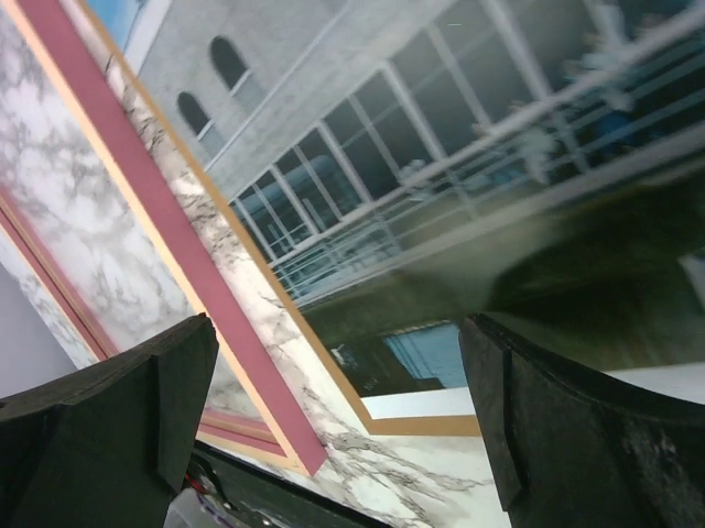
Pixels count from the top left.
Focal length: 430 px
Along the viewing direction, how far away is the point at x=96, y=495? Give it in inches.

3.1 inches

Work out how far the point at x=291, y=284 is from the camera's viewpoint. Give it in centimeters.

21.9 centimeters

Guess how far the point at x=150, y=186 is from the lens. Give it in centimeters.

24.7 centimeters

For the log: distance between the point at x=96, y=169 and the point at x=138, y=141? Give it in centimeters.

7.9 centimeters

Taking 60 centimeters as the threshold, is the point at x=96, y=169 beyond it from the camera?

no

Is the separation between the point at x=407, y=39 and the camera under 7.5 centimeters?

no

